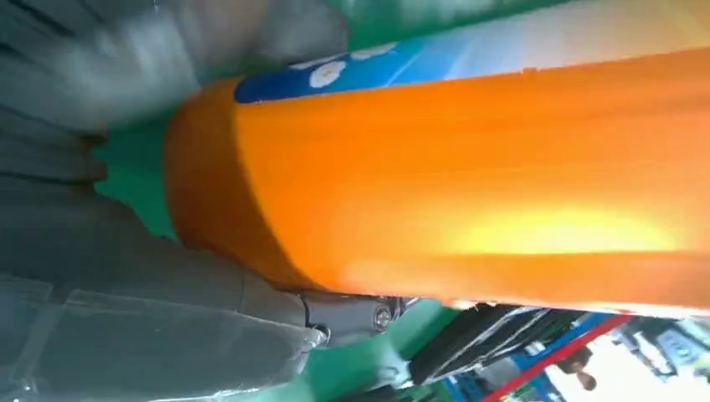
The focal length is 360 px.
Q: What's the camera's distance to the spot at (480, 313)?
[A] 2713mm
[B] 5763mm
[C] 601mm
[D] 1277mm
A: [C] 601mm
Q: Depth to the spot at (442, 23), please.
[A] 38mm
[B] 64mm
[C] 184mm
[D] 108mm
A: [C] 184mm
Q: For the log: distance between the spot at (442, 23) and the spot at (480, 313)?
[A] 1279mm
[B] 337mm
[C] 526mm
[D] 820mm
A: [C] 526mm
